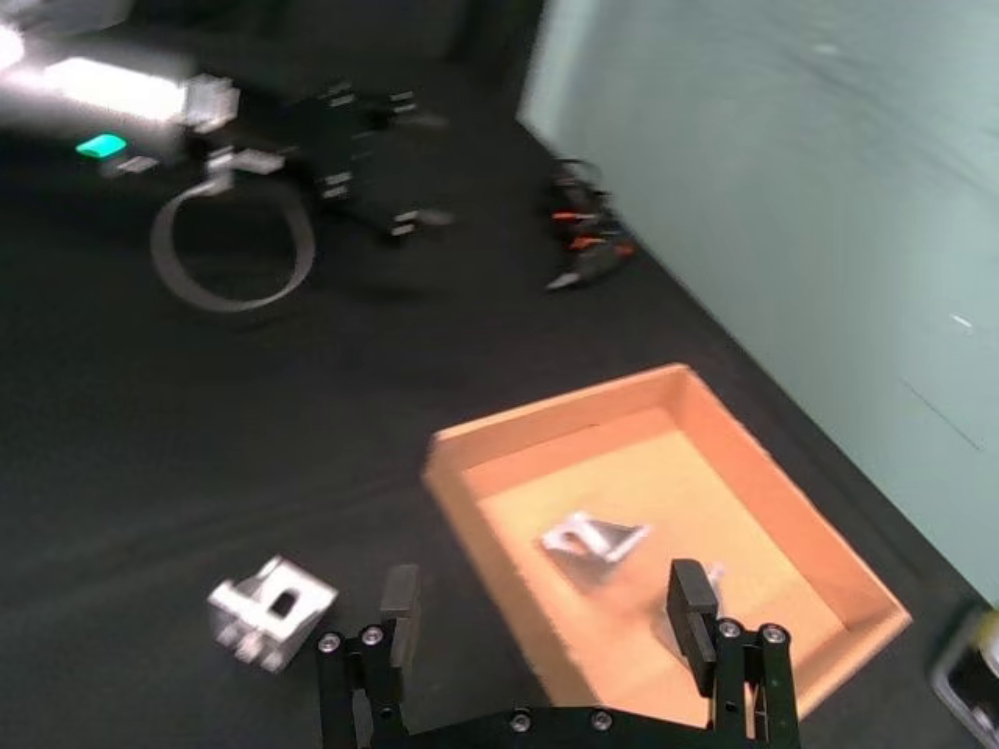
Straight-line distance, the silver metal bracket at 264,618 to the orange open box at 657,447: 0.281 m.
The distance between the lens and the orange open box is 0.428 m.
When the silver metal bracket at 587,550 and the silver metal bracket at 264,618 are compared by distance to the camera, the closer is the silver metal bracket at 264,618.
